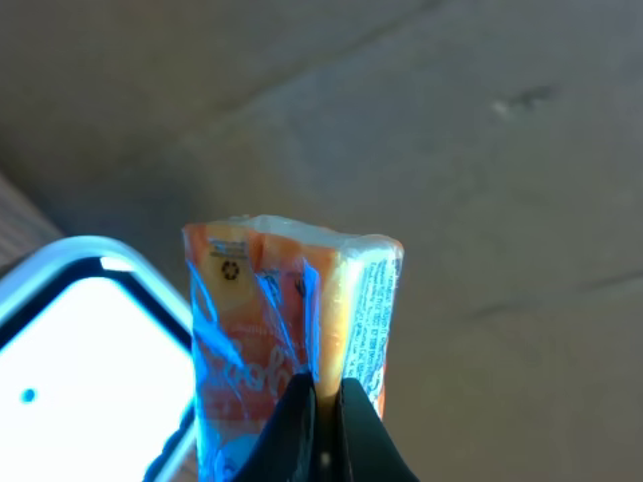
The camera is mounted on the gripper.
**Does the gap between the lens and the spot at <369, 158> exceed 40 centimetres? Reply YES or NO.**
NO

**How far is the spot at <369, 158> located from the spot at <294, 438> (cm)?**
13.4

**The spot at <109, 74>: more than 40 centimetres from the lens or not? Reply YES or NO.**
NO

**What's the z-distance of the spot at <294, 438> from the camera (cm)?**
6.6

**Distance of the spot at <22, 196> from the lens (cm)?**
21.5

**So how far is the spot at <470, 287> from the spot at <339, 396> (cm)?**
14.4

**Which is closer to where the photo was taken from, the spot at <139, 299> or the spot at <339, 396>?**
spot at <339, 396>

